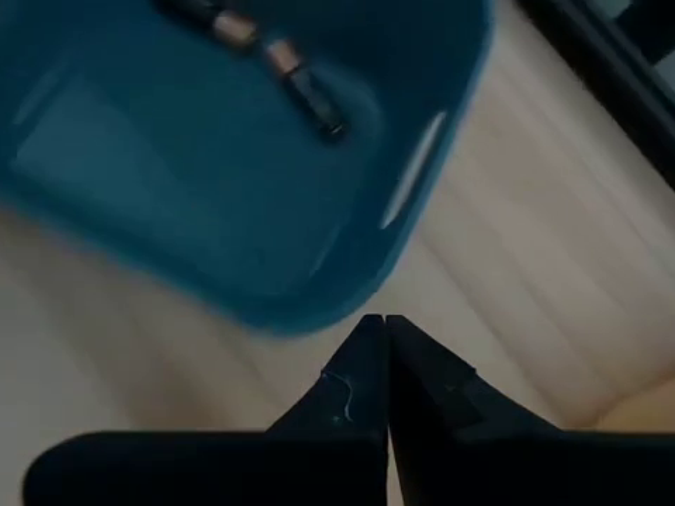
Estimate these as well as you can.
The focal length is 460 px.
The camera is separated from the spot at <563, 110> by 9.5 in.
The picture puts the spot at <550, 321> at a depth of 8.4 in.
Relative to the camera, the spot at <511, 356> sits at a depth of 8.1 in.
The distance from the camera to the spot at <596, 291> comes out to 8.7 in.
The picture puts the spot at <516, 160> at a depth of 9.0 in.
